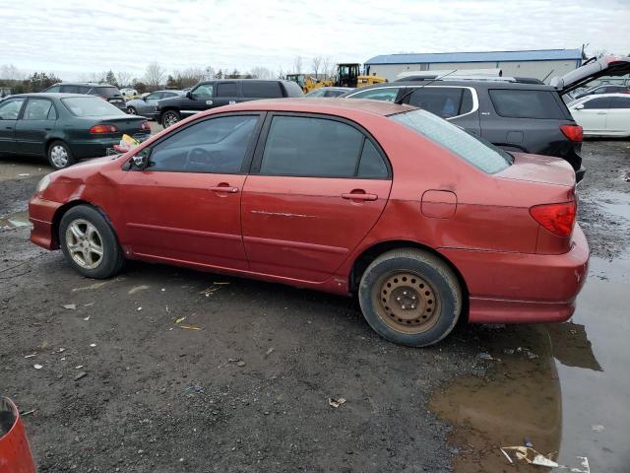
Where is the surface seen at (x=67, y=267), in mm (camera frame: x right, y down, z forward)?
(-2395, 300, 4977)

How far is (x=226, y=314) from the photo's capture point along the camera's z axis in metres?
3.99

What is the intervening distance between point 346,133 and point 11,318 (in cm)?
290

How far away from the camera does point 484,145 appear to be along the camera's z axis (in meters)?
4.07

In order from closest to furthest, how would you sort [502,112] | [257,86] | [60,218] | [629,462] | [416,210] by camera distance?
[629,462] < [416,210] < [60,218] < [502,112] < [257,86]

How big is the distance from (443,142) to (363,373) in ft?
5.42

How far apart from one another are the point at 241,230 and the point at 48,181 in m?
2.14

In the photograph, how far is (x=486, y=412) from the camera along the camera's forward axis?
288 centimetres

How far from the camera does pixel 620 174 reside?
424 inches

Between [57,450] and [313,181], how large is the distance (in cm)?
219

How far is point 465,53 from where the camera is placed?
52.2m

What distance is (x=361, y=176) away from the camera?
3.51 meters

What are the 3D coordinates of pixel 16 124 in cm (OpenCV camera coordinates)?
(-610, -228, 1051)

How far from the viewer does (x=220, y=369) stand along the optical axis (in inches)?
128

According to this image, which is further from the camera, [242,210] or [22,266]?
[22,266]

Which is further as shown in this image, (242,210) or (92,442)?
(242,210)

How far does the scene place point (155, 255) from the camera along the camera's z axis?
437 cm

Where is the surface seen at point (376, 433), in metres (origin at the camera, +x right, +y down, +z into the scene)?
(0.32, 1.02, 2.68)

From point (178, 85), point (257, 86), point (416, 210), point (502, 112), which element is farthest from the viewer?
point (178, 85)

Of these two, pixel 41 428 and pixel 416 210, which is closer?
pixel 41 428

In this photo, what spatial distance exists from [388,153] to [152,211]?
200 cm

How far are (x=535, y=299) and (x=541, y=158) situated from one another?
1.58 metres

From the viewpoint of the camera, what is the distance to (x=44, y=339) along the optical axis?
11.9ft
